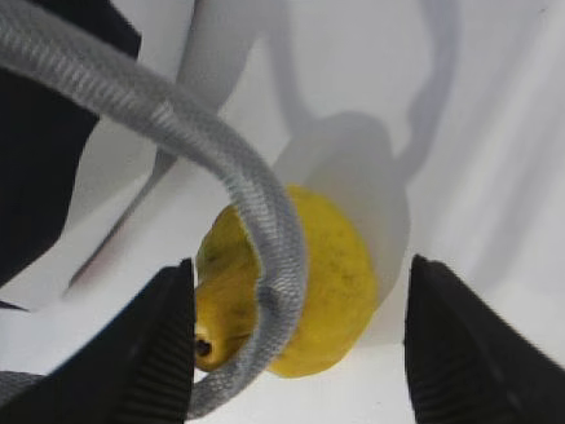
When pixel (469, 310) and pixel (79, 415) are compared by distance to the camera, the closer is pixel (79, 415).
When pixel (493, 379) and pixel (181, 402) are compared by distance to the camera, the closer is pixel (493, 379).
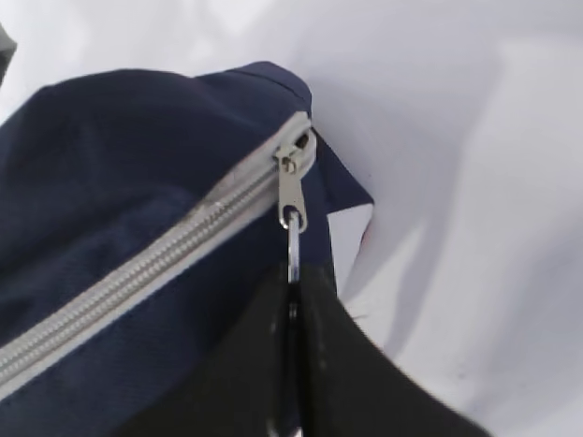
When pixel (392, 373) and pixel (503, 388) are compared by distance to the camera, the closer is pixel (392, 373).
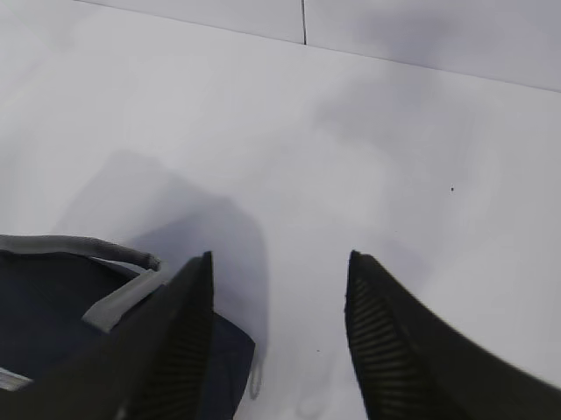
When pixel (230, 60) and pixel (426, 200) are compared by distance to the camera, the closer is pixel (426, 200).
